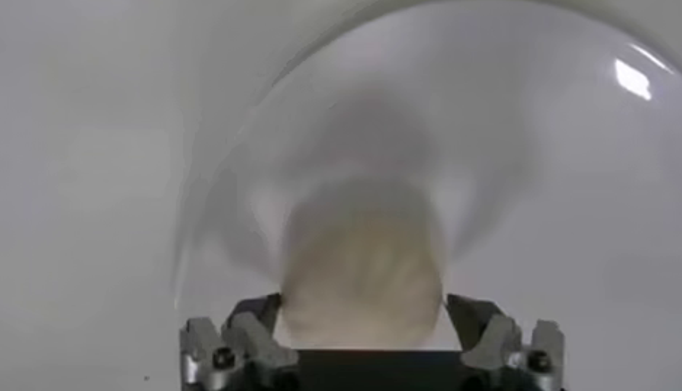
Prompt: What distance is point (432, 103) from the camera at in centimeters? A rough figure will do. Say it as you would aloud.
Response: twenty-four centimetres

Prompt: distance camera point (207, 138)
(in centimeters) A rough figure will do. Say it as you would aloud.
Response: twenty-four centimetres

Prompt: How far off is point (25, 98) from whoever took this picture in centimeters? A rough figure will do. Say it as you would aloud.
Response: twenty-four centimetres

Prompt: From where this photo was taken, how far away is point (281, 26) in centimeters? A rough figure will do. Say it as you would aloud.
Response: twenty-five centimetres

Prompt: distance from camera to point (647, 198) in centimeters? A rough figure will do. Say it as you would aloud.
Response: twenty-six centimetres

Prompt: Find out if point (610, 76) is farther than 10 centimetres from the camera
Response: yes

Prompt: How far is point (610, 76) located from point (25, 98) in centimeters? A rough figure will do. Say it as you would aloud.
Response: thirty centimetres

